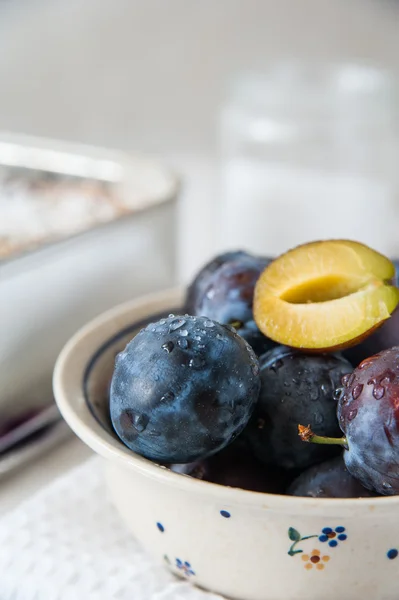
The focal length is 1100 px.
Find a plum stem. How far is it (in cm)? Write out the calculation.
Pixel: (319, 438)
Edges: (298, 431), (347, 445)
Span in the image = √((347 − 298)² + (445 − 431)²) = 51 px
Physical span ≈ 1.4 cm
Distance from the camera = focal length × physical span ÷ span in the image = 1100 × 1.4 ÷ 51 = 30.2 cm
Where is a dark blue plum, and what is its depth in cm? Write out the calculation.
Pixel: (184, 389)
Edges: (122, 439), (244, 341)
Span in the image = √((244 − 122)² + (439 − 341)²) = 156 px
Physical span ≈ 4.3 cm
Distance from the camera = focal length × physical span ÷ span in the image = 1100 × 4.3 ÷ 156 = 30.3 cm
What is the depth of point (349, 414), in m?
0.299
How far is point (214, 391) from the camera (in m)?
0.301
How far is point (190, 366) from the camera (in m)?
0.301
